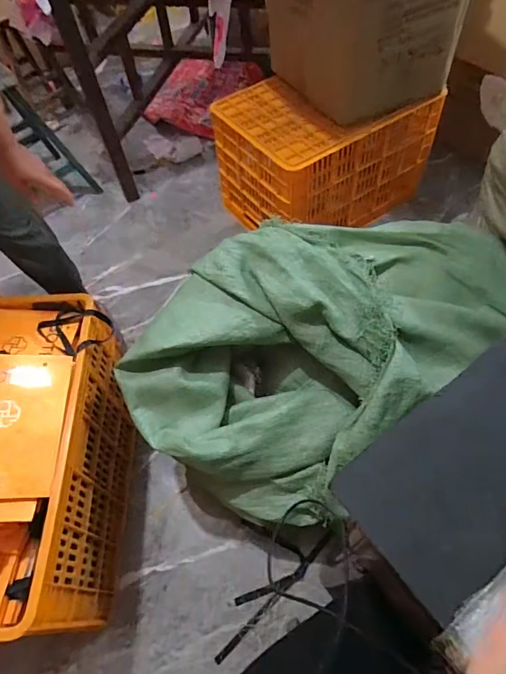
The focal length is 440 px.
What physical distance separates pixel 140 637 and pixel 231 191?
1.421m

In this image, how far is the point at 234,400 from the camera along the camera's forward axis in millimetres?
987

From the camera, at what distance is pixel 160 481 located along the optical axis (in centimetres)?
117.9

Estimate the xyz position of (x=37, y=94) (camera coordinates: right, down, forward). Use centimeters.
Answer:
(-110.4, -124.1, 222.6)

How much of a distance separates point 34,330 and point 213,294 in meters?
0.428

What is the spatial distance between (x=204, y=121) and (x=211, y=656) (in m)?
2.175

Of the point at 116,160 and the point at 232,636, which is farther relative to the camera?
the point at 116,160

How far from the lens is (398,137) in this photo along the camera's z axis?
146.7cm

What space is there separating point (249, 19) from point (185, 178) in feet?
2.245

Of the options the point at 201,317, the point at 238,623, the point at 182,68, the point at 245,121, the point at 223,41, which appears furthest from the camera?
the point at 182,68

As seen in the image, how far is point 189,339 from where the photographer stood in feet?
2.941

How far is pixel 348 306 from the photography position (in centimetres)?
91.1

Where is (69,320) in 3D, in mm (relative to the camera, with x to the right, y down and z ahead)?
(-423, -38, 1005)

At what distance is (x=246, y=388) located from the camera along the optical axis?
1010 millimetres

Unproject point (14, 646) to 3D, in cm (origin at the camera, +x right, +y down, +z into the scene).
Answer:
(-50.9, 66.1, 93.0)

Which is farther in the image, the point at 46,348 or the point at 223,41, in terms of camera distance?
the point at 223,41

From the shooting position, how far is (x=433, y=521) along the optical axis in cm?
35.5

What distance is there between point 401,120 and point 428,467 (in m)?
1.365

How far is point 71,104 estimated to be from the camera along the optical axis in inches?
87.18

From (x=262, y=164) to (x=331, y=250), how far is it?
58.1cm

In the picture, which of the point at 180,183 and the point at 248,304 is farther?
the point at 180,183

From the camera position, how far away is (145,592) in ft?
3.408

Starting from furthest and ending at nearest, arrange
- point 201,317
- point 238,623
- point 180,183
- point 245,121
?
point 180,183
point 245,121
point 238,623
point 201,317
